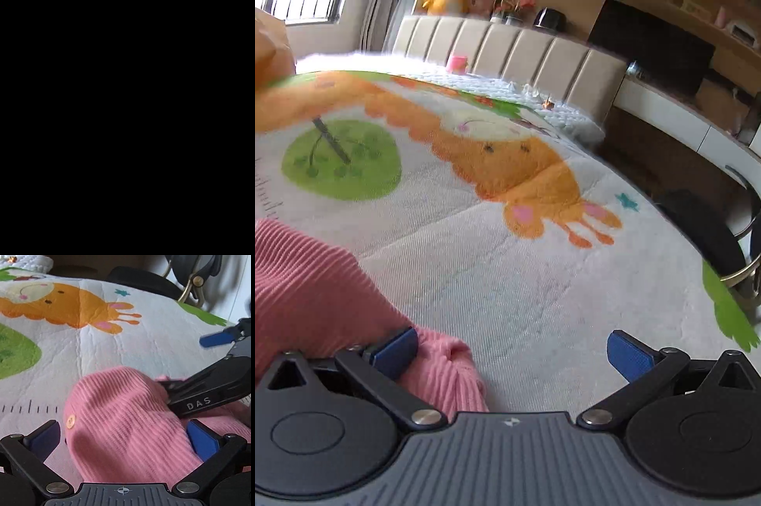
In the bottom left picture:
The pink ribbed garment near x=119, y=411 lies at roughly 15.5 cm from the camera.
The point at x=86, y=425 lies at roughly 15.1 cm from the camera.
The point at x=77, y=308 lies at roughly 43.2 cm from the camera.
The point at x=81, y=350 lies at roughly 32.6 cm from the camera.
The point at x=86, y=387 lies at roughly 17.1 cm from the camera.
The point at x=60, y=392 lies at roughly 25.1 cm from the camera.
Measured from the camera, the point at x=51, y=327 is 35.6 cm away.
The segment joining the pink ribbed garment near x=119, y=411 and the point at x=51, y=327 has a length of 25.9 cm.
